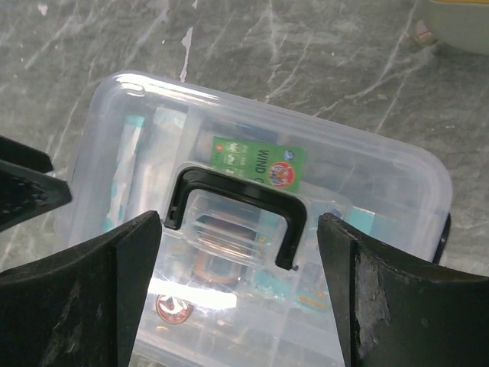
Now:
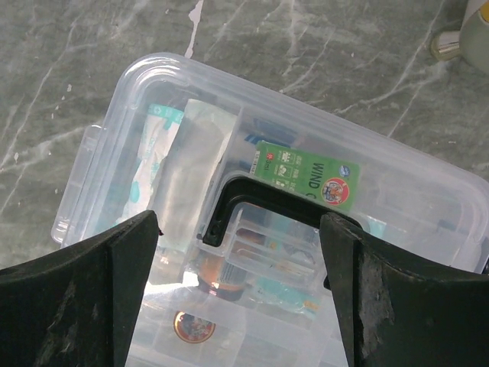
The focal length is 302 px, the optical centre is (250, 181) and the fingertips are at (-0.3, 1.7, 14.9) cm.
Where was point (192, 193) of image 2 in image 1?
[162, 186]
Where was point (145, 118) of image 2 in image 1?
[122, 127]
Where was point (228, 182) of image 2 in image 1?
[181, 172]
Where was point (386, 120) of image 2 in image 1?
[375, 112]
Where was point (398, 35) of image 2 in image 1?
[377, 28]
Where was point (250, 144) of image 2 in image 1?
[206, 139]
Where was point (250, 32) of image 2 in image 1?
[234, 48]
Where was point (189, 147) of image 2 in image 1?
[157, 148]
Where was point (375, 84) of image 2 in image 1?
[359, 78]
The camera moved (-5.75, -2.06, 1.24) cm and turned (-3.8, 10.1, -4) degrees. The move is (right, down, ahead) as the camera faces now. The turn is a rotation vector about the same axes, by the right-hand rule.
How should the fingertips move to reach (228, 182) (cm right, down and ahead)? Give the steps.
In image 1: (181, 172)
Lens distortion: small
Corrected for the turn = (181, 172) rotated by (3.8, -10.1, 4) degrees = (123, 144)
Disparity in x = 123 - 228 = -105 px
Pixels from centre = 123 - 250 = -127 px
Depth = (focal length * move right - pixels from centre * move ahead) / disparity = (302 * (-5.75) - (-127) * 1.24) / (-105) = (-1736.5 - (-157.48)) / (-105) = -1579.02 / (-105) = 15.0 cm
Right of the camera = (x - centre x) * depth / focal length = (228 - 250) * 15.0 / 302 = -1.1 cm
Down from the camera = (y - centre y) * depth / focal length = (182 - 181) * 15.0 / 302 = 0.0 cm
Offset = (right, down, depth) - fingertips = (-1.1, 0.0, 15.0) - (-0.3, 1.7, 14.9) = (-0.8, -1.7, 0.1) cm
Is that point where the fingertips would close? maybe
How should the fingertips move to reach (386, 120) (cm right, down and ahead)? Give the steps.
In image 1: (375, 112)
Lens distortion: small
Corrected for the turn = (375, 112) rotated by (3.8, -10.1, 4) degrees = (323, 102)
Disparity in x = 323 - 386 = -63 px
Pixels from centre = 323 - 250 = 73 px
Depth = (focal length * move right - pixels from centre * move ahead) / disparity = (302 * (-5.75) - 73 * 1.24) / (-63) = (-1736.5 - 90.52) / (-63) = -1827.02 / (-63) = 29.0 cm
Right of the camera: about 13.3 cm
Down from the camera: about -5.9 cm
Offset = (right, down, depth) - fingertips = (13.3, -5.9, 29.0) - (-0.3, 1.7, 14.9) = (13.6, -7.6, 14.1) cm
Is that point where the fingertips would close? no
